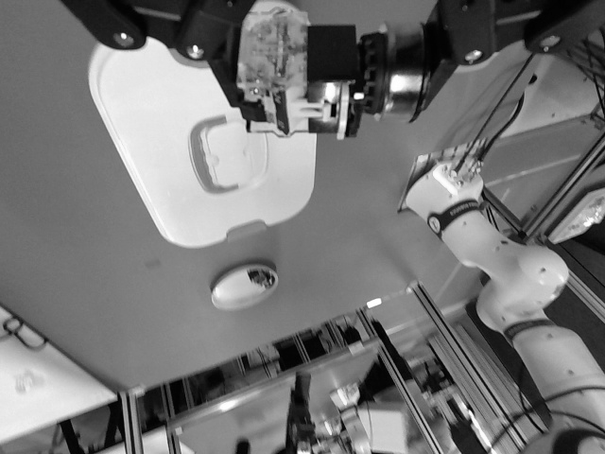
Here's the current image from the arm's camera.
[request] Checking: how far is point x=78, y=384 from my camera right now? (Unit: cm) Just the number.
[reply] 108.3
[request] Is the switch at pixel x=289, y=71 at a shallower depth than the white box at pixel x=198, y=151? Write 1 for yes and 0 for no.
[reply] 1
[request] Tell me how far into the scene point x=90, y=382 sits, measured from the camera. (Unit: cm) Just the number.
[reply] 109.7
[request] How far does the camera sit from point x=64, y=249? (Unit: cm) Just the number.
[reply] 67.6
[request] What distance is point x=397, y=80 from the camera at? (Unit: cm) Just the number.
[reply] 12.5
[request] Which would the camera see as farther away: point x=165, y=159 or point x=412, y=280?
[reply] point x=412, y=280
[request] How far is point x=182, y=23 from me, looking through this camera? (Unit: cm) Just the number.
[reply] 10.1
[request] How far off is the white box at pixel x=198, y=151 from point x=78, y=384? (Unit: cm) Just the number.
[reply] 102.6
